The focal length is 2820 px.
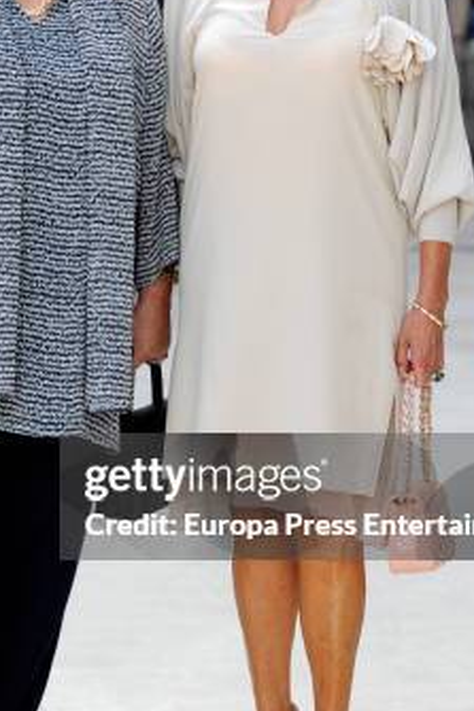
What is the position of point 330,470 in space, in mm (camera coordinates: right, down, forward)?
(147, 181, 4446)

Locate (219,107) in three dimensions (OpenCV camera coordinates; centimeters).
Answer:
(-3, -39, 443)

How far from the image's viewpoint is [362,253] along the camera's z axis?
14.7 ft

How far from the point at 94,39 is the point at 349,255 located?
0.53 meters

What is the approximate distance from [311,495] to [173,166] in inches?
23.3

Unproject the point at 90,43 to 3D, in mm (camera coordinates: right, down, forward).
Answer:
(-229, -487, 4378)

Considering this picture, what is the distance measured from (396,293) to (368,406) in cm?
19

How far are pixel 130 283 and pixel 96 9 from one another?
44 cm

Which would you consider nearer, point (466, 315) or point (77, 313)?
point (77, 313)

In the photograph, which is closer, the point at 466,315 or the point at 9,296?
the point at 9,296

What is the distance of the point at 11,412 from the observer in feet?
14.3

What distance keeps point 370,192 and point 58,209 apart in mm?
501

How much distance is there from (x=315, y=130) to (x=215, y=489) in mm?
609

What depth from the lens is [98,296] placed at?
440 centimetres

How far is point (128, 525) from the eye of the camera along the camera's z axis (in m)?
5.20

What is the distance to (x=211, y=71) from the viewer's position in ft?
14.6

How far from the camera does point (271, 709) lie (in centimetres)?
461

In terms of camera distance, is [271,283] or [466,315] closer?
[271,283]

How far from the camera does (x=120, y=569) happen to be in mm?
6585

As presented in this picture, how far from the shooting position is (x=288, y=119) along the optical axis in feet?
14.5

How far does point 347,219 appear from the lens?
175 inches
